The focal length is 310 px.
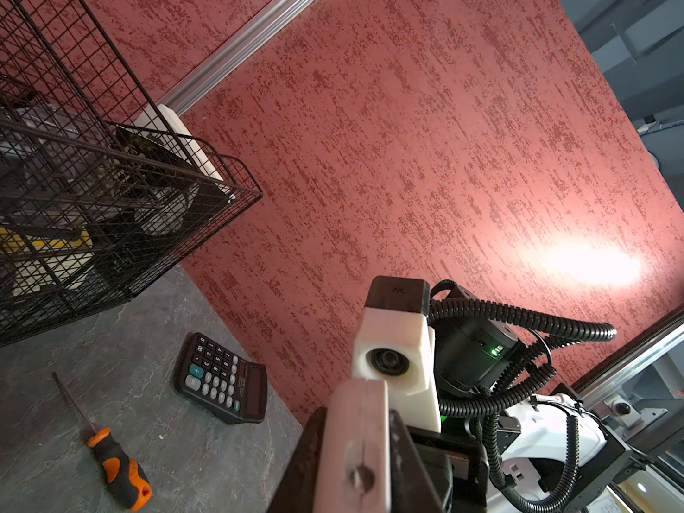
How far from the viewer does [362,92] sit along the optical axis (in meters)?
0.658

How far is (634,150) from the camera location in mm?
651

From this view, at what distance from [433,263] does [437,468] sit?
1.852 ft

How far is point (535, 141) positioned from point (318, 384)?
0.701m

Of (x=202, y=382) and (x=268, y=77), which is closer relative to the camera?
(x=202, y=382)

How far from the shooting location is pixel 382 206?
68.5cm

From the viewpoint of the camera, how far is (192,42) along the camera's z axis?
578 millimetres

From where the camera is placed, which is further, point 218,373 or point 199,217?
point 218,373

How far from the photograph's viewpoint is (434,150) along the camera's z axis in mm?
667

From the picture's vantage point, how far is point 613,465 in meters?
0.377

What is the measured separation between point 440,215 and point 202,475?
592 mm

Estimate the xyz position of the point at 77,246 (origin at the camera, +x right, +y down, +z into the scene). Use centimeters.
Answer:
(-28.8, -1.0, 35.2)

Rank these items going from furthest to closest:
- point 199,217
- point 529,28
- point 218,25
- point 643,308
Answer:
1. point 643,308
2. point 529,28
3. point 218,25
4. point 199,217

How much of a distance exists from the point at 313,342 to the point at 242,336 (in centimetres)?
16.3

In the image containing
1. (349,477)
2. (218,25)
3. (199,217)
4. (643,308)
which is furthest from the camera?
(643,308)

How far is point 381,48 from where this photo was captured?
64.7 cm

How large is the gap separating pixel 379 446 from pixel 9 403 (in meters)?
0.378

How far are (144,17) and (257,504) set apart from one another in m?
0.689

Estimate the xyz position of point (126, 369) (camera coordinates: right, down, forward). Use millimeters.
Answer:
(-269, 132, 404)

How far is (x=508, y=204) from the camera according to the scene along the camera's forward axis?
675 mm

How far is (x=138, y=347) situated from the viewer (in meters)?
0.439

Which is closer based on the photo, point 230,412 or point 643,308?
point 230,412

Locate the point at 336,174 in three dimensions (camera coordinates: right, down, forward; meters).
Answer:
(-0.010, -0.168, 0.680)
